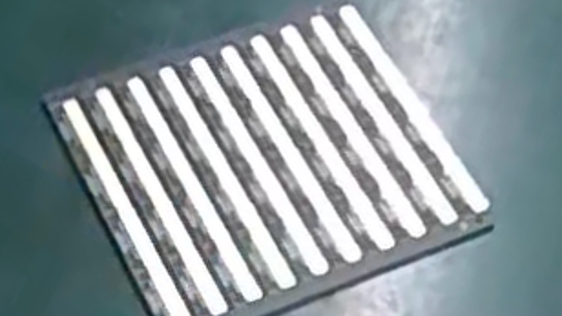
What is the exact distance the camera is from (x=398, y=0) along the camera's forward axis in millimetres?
421

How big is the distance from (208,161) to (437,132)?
0.066m

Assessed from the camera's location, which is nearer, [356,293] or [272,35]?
[356,293]

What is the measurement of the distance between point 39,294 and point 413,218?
0.104 metres

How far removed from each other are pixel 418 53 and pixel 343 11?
0.085ft

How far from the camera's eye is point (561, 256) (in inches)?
14.59

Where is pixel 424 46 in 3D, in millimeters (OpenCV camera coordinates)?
(43, -34, 412)

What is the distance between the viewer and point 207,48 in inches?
15.65

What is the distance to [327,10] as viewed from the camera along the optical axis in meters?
0.409

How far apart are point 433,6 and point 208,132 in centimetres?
8.7

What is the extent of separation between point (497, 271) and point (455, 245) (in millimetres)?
13

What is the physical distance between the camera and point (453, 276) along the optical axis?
14.39 inches

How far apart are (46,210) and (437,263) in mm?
108

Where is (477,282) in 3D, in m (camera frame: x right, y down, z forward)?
(0.053, 0.034, 0.366)

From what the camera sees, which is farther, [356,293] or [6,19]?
[6,19]

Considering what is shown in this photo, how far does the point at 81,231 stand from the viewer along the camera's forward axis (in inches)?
14.22

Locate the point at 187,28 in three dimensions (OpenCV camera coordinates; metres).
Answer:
(-0.028, -0.039, 0.402)

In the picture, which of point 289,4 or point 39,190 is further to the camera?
point 289,4

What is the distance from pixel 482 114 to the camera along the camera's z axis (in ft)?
1.302

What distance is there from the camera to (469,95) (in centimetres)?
40.2

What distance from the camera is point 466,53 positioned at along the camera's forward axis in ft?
1.348
